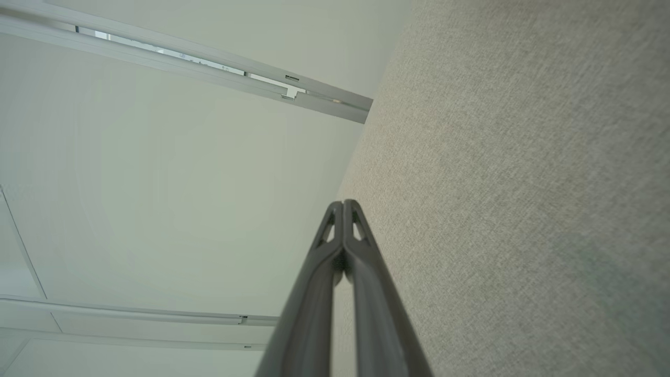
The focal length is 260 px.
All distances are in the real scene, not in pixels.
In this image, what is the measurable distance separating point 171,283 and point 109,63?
0.691 meters

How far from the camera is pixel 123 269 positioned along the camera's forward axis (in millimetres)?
819

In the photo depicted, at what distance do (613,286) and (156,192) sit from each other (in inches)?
34.65

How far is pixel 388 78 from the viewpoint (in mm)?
353

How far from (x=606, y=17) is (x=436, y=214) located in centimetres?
14.3

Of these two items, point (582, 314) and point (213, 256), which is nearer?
point (582, 314)

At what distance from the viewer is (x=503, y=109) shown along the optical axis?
0.161m

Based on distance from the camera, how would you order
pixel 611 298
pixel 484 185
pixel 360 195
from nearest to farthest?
pixel 611 298 < pixel 484 185 < pixel 360 195

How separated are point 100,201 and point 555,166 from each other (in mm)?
961

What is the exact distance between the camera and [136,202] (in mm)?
727

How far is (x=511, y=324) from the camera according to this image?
0.137 metres

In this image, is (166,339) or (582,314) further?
(166,339)

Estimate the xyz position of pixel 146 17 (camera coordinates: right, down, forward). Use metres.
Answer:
(-0.418, -0.380, 0.554)

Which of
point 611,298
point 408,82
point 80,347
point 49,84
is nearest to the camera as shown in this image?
point 611,298

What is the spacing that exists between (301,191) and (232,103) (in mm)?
319

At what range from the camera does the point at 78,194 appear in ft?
2.241

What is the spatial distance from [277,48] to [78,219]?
28.99 inches

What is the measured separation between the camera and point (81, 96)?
0.585 m

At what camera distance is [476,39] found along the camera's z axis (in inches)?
7.68

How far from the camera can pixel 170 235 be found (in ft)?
2.603

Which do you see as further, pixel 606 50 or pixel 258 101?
pixel 258 101

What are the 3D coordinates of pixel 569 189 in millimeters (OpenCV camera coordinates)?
(113, 1, 121)

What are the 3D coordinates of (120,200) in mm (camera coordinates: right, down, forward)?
(-603, 35, 713)
